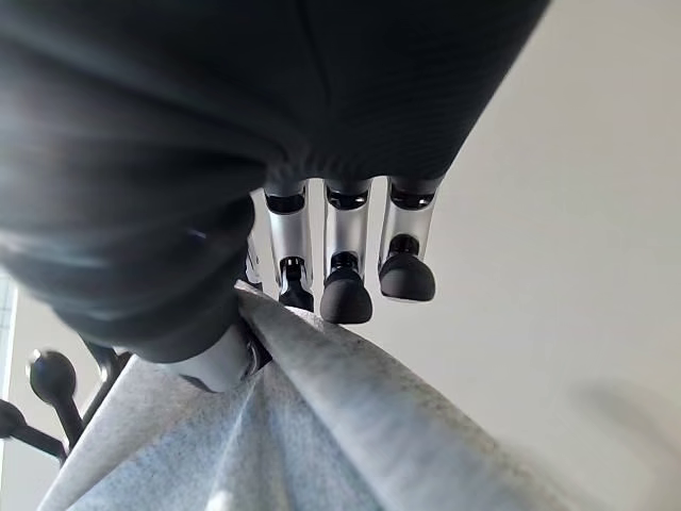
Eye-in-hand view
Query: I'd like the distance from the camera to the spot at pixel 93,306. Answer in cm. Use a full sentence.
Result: The z-distance from the camera to the spot at pixel 93,306 is 6.5 centimetres.
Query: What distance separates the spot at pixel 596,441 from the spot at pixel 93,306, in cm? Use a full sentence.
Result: The spot at pixel 596,441 and the spot at pixel 93,306 are 61.3 centimetres apart.
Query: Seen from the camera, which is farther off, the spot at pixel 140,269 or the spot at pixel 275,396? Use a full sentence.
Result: For the spot at pixel 140,269 versus the spot at pixel 275,396, the deeper object is the spot at pixel 275,396.
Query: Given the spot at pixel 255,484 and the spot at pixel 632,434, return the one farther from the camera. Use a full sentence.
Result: In terms of distance to the camera, between the spot at pixel 255,484 and the spot at pixel 632,434 the larger belongs to the spot at pixel 632,434.
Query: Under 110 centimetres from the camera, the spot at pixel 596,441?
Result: Yes.
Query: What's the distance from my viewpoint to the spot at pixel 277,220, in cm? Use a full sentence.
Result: The camera sees the spot at pixel 277,220 at a depth of 13.8 centimetres.
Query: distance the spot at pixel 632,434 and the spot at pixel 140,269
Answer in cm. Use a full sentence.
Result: The distance separating the spot at pixel 632,434 and the spot at pixel 140,269 is roughly 62.3 centimetres.
